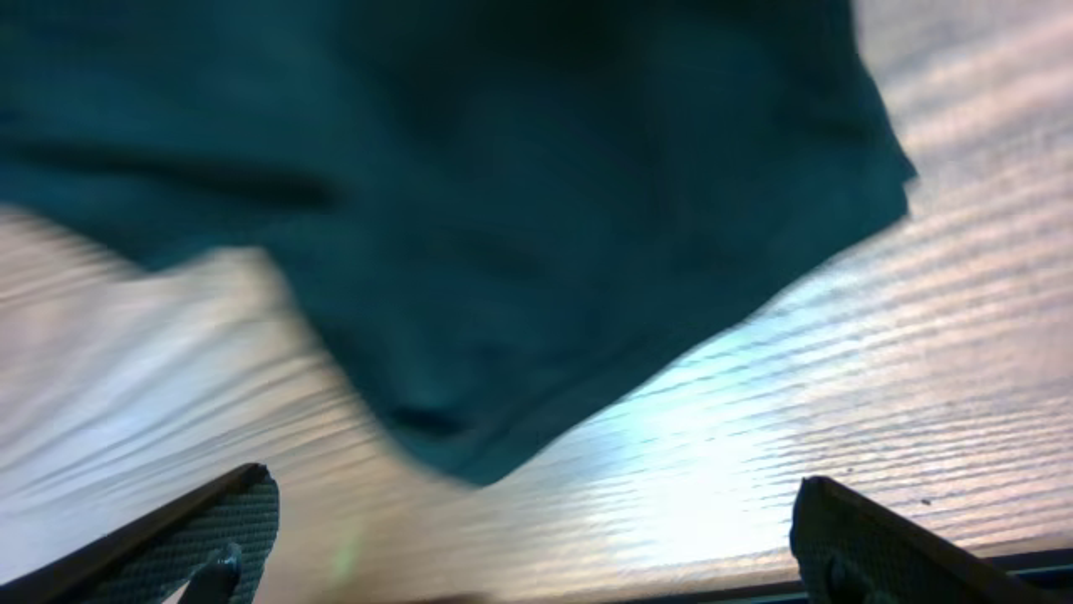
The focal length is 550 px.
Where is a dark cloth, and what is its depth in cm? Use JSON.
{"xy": [533, 182], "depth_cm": 13.4}
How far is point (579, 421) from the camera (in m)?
0.181
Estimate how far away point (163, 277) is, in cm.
15.8
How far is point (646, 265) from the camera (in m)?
0.146
